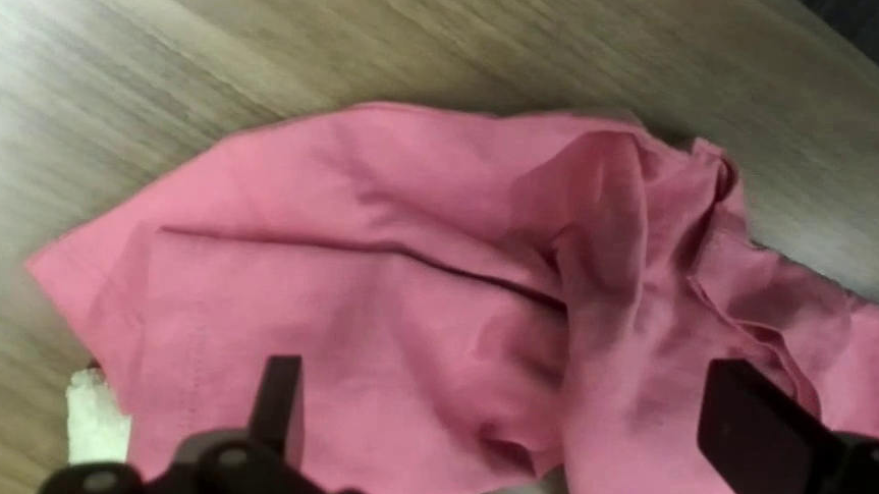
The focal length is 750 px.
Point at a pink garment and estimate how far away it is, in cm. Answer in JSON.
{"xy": [507, 272], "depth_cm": 23.3}
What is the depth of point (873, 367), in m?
0.26
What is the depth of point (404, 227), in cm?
22.7
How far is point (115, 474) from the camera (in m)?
0.11
